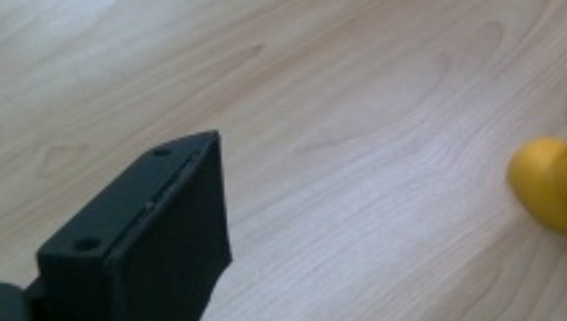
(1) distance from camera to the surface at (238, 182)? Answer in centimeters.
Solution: 25.3 cm
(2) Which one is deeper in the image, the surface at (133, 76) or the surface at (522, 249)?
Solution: the surface at (133, 76)
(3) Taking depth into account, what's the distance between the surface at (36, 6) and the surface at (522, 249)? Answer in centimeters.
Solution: 25.0 cm
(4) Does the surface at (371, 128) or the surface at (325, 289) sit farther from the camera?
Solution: the surface at (371, 128)
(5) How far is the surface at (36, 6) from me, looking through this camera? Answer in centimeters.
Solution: 29.5 cm
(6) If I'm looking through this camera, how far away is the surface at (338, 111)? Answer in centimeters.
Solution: 27.2 cm
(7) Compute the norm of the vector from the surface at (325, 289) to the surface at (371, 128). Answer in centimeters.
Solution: 7.9 cm
